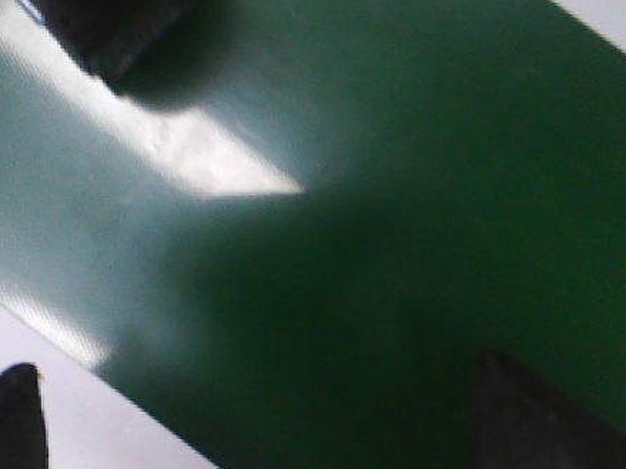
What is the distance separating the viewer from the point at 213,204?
18.4 cm

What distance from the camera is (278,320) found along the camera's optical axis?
186 mm

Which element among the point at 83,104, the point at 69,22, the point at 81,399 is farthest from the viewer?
the point at 81,399

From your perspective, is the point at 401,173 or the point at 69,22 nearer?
the point at 69,22

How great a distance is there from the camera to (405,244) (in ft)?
0.612

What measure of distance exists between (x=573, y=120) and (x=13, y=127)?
0.478 feet

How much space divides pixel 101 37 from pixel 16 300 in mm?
76

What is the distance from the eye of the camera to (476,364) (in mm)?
189

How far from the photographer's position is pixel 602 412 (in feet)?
0.626

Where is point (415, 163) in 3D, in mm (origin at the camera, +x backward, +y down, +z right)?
(-186, -19, 27)

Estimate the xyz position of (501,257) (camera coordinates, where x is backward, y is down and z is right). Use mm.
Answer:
(-188, 6, 49)

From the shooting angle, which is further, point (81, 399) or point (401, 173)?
point (81, 399)

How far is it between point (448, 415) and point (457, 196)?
0.188 feet

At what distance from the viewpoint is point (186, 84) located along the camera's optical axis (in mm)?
182

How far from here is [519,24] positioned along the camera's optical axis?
0.607 ft

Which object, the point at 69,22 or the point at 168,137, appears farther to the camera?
the point at 168,137

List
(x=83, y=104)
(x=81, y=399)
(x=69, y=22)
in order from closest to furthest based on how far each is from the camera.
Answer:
(x=69, y=22), (x=83, y=104), (x=81, y=399)

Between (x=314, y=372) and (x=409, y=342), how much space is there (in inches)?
1.03

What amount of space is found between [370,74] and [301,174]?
3.1 centimetres

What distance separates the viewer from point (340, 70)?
0.604ft

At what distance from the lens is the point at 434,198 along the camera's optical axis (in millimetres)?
186

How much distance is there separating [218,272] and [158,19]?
66 mm

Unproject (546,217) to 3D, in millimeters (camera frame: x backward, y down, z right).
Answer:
(-188, -5, 60)
